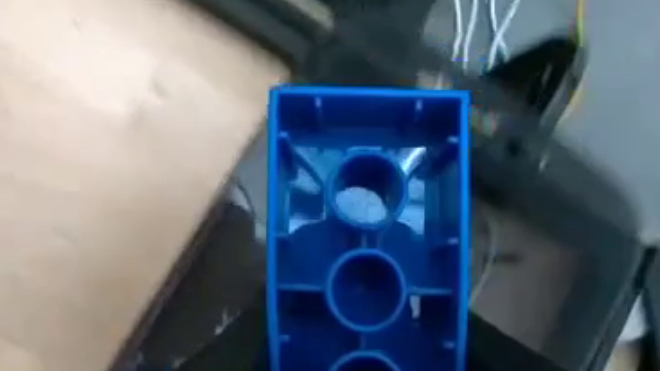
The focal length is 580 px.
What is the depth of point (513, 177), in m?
0.245
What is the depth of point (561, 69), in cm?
25.3
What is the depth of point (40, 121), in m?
0.234
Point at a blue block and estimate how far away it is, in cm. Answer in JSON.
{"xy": [378, 368], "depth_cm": 9.1}
